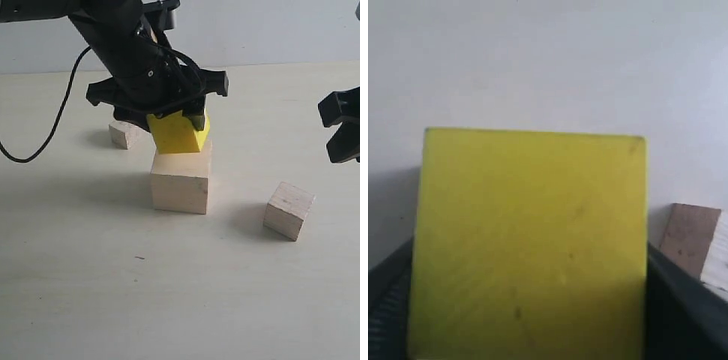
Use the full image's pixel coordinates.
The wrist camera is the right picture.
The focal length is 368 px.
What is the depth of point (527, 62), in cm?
26.3
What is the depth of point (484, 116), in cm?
25.4
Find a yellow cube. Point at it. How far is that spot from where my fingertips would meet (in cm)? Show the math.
Where the fingertips would meet: pixel (534, 261), depth ≈ 12.0 cm
Yellow cube: pixel (529, 244), depth ≈ 8.3 cm
Forward = object depth - fingertip depth = 8.3 - 12.0 = -3.7 cm
Right of the fingertips ≈ -0.2 cm
Down from the fingertips ≈ -1.4 cm
Total distance = √(forward² + right² + down²) = √((-3.7)² + (-0.2)² + (-1.4)²) = 4.0 cm
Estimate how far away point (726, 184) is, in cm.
29.8
